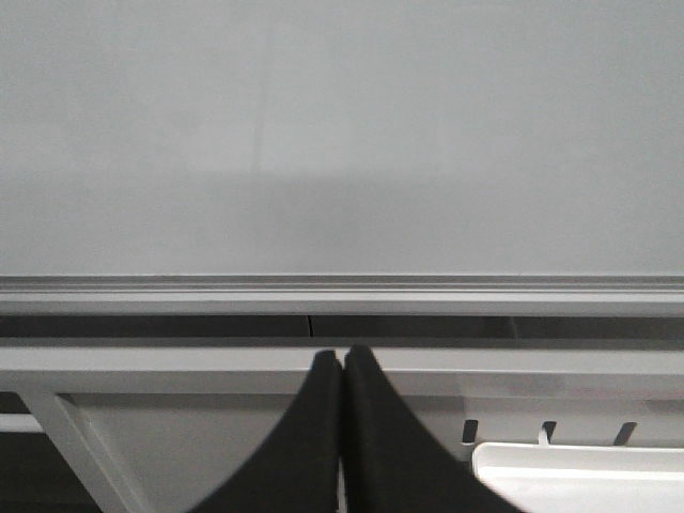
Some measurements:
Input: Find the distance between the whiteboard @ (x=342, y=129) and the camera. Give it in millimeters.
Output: 263 mm
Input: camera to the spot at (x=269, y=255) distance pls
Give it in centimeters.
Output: 29.1 cm
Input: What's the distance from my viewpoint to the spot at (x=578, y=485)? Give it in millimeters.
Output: 323 mm
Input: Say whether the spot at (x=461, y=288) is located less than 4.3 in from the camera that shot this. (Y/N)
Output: N
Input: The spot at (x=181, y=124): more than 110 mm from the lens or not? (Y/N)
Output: Y
